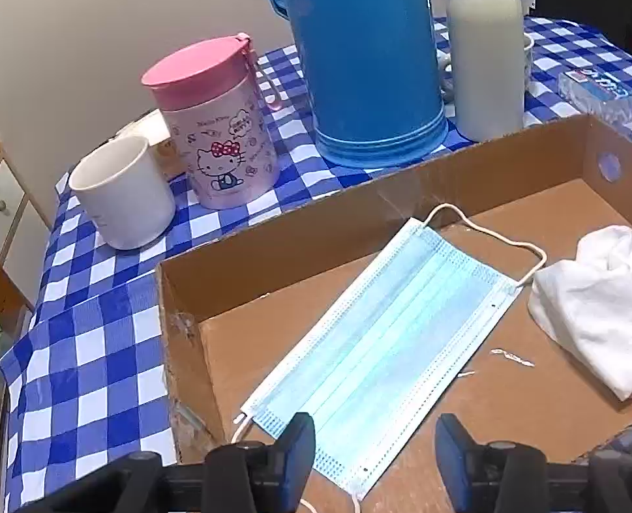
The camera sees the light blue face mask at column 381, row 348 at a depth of 28.8cm.
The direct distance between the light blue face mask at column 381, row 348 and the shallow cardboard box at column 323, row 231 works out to 9.0cm.
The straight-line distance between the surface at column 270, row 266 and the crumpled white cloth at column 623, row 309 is 22.7cm.
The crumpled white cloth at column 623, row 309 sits 23.1cm from the camera.
